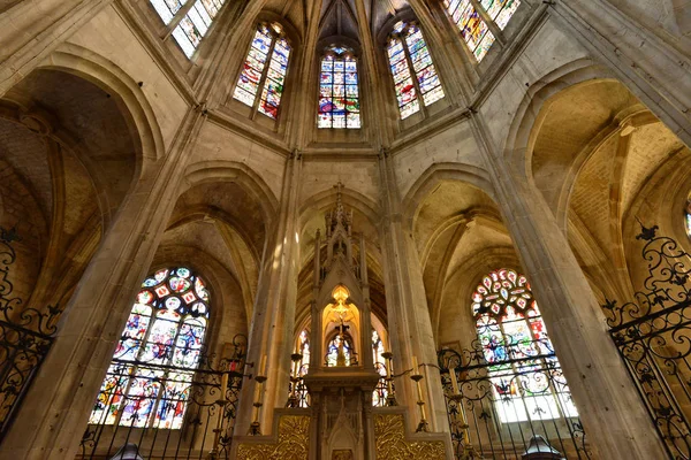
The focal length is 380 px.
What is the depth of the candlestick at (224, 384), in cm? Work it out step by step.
Endpoints: (225, 372), (223, 399)
Real span ≈ 34.5 cm
Apparent span = √((225 - 223)² + (399 - 372)²) = 27 px
Distance = focal length · real span / apparent span = 380 · 34.5 / 27 = 485.6 cm
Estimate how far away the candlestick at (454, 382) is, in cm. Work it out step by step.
Endpoints: (450, 367), (457, 394)
Real span ≈ 37.0 cm
Apparent span = √((457 - 450)² + (394 - 367)²) = 28 px
Distance = focal length · real span / apparent span = 380 · 37.0 / 28 = 502.1 cm
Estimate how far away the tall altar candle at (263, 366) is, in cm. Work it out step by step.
Endpoints: (266, 354), (260, 376)
Real span ≈ 34.8 cm
Apparent span = √((266 - 260)² + (376 - 354)²) = 23 px
Distance = focal length · real span / apparent span = 380 · 34.8 / 23 = 575.0 cm
